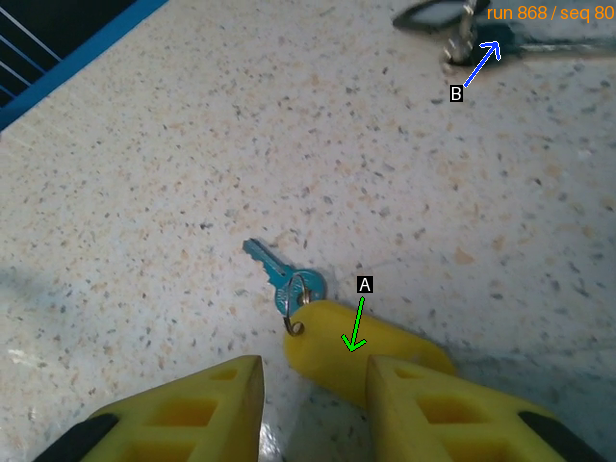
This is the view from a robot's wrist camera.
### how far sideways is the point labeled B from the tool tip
6.4 centimeters right.

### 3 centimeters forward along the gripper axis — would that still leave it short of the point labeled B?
Yes.

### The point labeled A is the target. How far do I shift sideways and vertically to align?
1.0 centimeters right, 0.0 centimeters up.

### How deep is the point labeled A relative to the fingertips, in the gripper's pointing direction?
0.9 centimeters.

